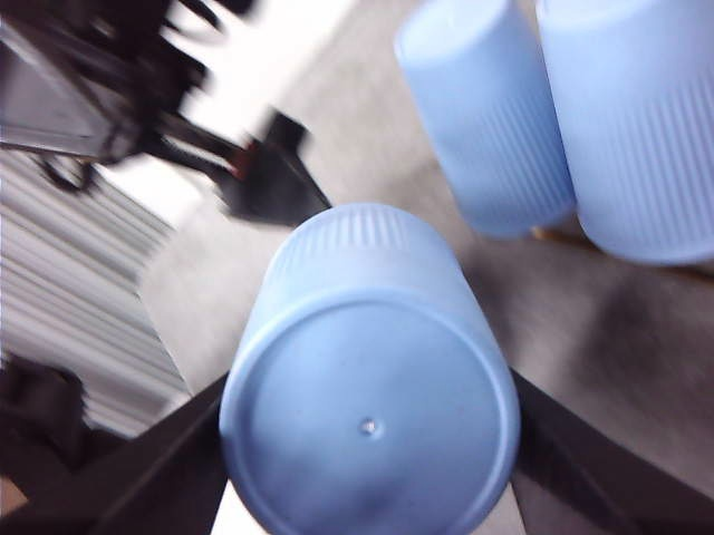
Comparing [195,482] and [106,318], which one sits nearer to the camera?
[195,482]

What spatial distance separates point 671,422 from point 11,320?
1289mm

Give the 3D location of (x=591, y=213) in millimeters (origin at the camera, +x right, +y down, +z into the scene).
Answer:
(103, -24, 231)

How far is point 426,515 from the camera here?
0.097 metres

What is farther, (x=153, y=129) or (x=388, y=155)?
(x=388, y=155)

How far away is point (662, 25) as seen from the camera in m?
0.155

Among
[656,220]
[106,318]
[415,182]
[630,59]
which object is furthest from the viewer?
[106,318]

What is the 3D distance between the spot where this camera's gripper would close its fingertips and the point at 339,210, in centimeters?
4.7

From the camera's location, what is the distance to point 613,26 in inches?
6.29

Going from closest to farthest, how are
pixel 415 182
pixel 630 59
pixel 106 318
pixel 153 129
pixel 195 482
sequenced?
pixel 195 482
pixel 630 59
pixel 153 129
pixel 415 182
pixel 106 318

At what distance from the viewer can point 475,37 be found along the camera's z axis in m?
0.208

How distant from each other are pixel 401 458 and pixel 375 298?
0.105ft

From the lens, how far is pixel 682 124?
175mm

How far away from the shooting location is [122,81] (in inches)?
9.73

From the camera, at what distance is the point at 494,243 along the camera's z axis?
346mm

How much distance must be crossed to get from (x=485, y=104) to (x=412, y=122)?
0.295m

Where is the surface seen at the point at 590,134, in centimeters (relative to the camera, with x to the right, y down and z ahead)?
(8.7, -5.1, 19.6)

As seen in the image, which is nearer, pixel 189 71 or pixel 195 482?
pixel 195 482

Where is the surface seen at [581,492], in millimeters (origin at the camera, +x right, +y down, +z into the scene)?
(34, 35, 79)

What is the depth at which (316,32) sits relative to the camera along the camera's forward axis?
835 millimetres

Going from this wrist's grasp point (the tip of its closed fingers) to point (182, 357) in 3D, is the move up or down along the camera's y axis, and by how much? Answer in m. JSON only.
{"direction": "down", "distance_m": 0.070}

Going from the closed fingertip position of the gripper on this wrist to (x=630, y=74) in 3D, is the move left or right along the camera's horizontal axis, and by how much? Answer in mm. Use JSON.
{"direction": "right", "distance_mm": 87}

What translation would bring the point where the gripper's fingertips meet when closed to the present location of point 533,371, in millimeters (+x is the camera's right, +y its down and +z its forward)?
(91, 28, 153)

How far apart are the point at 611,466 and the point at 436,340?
3.3cm

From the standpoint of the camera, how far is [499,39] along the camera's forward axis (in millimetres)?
208

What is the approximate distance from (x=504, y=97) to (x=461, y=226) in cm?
16.3

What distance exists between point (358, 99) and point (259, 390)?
58.2 centimetres
